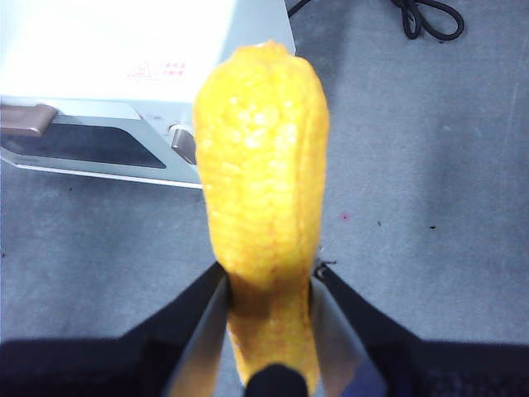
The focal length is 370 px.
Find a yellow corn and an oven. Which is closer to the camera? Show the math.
Yellow corn: pixel (260, 166), depth ≈ 9.6 cm
Oven: pixel (125, 49), depth ≈ 29.8 cm
Compare the depths: 9.6 < 29.8
Answer: yellow corn
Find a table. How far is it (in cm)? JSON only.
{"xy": [414, 166], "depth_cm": 42.6}
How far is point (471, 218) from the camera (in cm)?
39.2
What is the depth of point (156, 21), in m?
0.30
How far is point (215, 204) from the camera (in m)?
0.11
